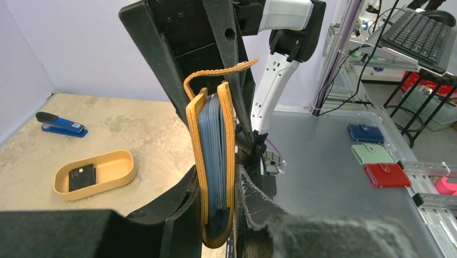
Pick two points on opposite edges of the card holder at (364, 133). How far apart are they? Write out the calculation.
True span ~ 11.5 cm
Edges: (349, 131), (382, 135)
Span in the image = sqrt((382 - 349)**2 + (135 - 131)**2) = 33 px
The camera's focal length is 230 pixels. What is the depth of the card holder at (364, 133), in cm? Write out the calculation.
Distance from the camera = focal length * true span / span in the image = 230 * 11.5 / 33 = 80.2 cm
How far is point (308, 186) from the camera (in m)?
0.655
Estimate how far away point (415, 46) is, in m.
0.524
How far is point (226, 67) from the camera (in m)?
0.175
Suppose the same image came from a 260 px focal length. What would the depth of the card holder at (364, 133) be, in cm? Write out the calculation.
Distance from the camera = focal length * true span / span in the image = 260 * 11.5 / 33 = 90.6 cm
